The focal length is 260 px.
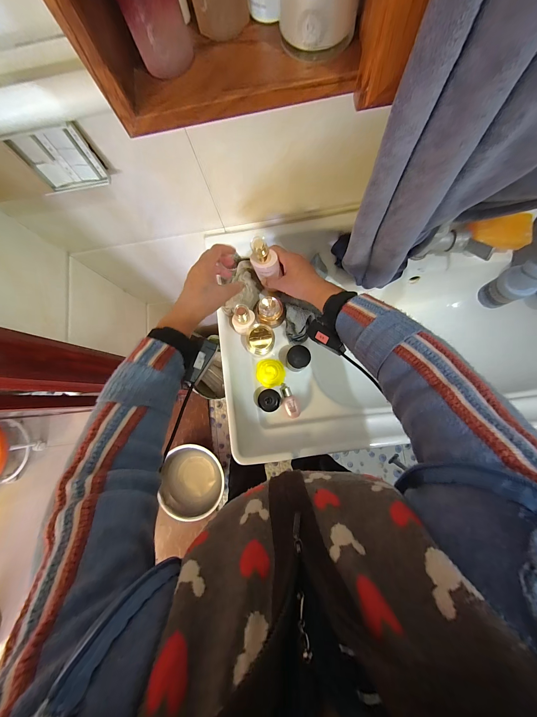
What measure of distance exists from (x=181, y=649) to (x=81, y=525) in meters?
0.130

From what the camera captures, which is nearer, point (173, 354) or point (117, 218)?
point (173, 354)

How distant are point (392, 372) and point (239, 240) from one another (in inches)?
16.71

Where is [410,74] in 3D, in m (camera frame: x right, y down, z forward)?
(0.098, -0.195, 0.179)

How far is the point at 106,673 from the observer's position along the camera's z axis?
0.446 ft

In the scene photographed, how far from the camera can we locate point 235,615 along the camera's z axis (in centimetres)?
16.0

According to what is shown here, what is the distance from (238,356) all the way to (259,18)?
0.451 meters

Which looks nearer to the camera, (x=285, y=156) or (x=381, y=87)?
(x=381, y=87)

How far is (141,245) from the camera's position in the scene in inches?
22.02

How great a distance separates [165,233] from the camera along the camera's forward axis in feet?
1.762

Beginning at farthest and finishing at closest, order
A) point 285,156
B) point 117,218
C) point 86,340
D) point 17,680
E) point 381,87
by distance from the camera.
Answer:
1. point 86,340
2. point 117,218
3. point 285,156
4. point 381,87
5. point 17,680

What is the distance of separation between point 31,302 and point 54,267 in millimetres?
93

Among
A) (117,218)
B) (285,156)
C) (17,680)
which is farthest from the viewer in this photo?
(117,218)

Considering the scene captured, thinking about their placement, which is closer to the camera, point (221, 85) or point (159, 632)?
point (159, 632)

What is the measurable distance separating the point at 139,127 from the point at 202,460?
1284 millimetres

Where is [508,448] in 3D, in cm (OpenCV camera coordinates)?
(18.2, 6.8, 19.8)

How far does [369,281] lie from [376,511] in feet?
1.425

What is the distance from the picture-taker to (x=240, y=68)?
0.708 feet

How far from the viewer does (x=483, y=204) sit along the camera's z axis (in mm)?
427

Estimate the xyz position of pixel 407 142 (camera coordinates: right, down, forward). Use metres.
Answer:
(0.118, -0.182, 0.220)

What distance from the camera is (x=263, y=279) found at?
524 mm

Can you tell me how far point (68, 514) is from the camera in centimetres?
22.2

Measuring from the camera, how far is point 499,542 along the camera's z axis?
14.3 cm
